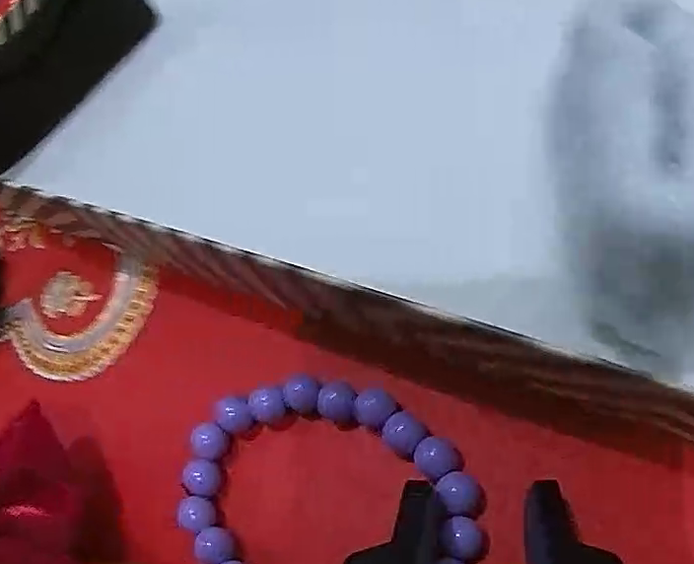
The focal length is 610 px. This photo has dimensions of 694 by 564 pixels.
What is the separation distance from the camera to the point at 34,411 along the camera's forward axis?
142mm

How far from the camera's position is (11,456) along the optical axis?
0.449ft

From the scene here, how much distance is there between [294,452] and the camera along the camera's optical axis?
0.459ft

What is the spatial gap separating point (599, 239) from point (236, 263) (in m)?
0.075

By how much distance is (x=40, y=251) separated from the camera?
203mm

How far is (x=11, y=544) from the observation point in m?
0.122

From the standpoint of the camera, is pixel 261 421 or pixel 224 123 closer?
pixel 261 421

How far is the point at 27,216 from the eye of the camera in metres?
0.206

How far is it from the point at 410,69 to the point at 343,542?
0.457 ft

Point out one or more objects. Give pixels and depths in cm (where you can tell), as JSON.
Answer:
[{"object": "grey fluffy scrunchie", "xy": [651, 159], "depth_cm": 9.6}, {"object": "striped tray", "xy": [463, 336], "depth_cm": 10.8}, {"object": "purple bead bracelet", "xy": [306, 397]}, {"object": "black pouch", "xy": [39, 80], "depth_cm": 21.7}]

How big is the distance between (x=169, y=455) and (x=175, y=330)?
3.5cm

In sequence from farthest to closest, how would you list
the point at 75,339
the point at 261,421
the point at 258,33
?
the point at 258,33 > the point at 75,339 > the point at 261,421

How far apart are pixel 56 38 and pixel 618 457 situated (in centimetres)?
24.6

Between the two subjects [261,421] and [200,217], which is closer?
[261,421]

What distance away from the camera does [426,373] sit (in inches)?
5.48

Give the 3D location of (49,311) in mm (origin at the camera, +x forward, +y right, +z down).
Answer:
(188, -101, 7)

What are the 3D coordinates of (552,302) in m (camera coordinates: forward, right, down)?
(0.136, 0.048, 0.004)

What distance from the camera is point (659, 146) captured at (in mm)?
98
